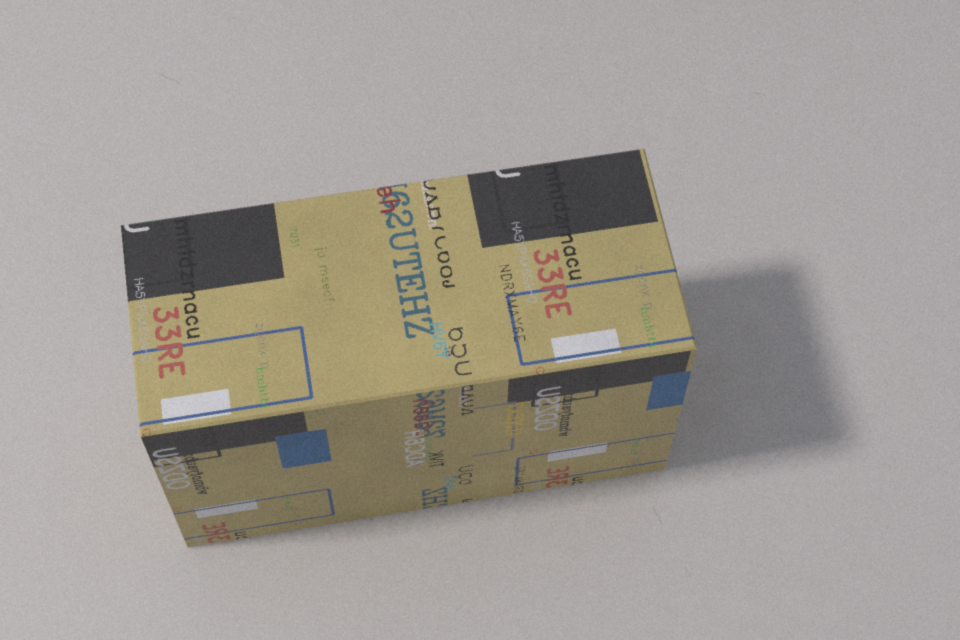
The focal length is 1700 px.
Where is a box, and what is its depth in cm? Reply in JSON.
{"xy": [407, 345], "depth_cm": 47.7}
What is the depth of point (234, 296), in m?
0.48
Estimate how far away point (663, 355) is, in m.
0.48
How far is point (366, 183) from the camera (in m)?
0.61
